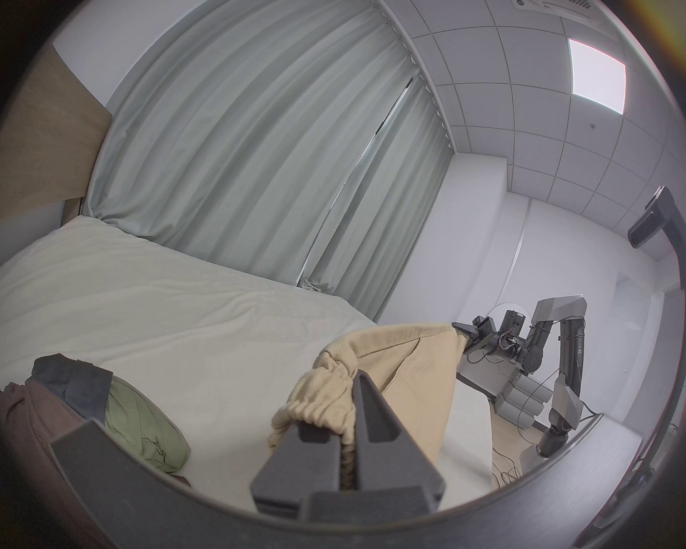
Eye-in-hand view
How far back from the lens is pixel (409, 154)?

1.59 metres

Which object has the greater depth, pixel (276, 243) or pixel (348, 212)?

pixel (348, 212)

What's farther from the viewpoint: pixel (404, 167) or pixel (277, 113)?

pixel (404, 167)

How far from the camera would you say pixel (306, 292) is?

1.37 metres

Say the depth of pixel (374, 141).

1.33 metres

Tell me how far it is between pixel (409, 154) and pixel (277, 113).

1.34 metres

